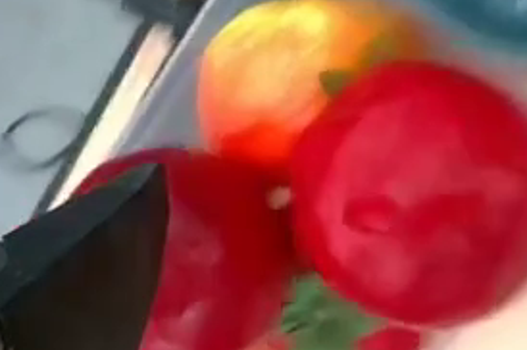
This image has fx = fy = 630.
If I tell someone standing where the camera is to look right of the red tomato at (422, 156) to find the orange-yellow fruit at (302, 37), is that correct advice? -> no
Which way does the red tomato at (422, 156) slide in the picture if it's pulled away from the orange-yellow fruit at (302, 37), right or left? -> right
